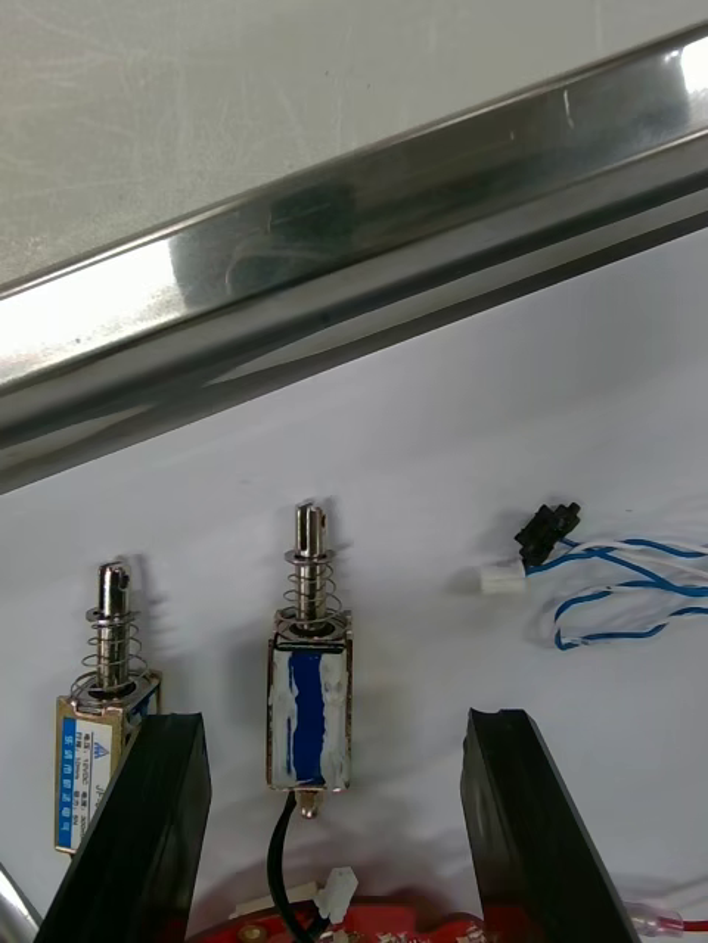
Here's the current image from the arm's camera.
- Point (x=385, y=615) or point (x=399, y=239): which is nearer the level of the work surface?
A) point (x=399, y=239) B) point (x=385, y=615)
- B)
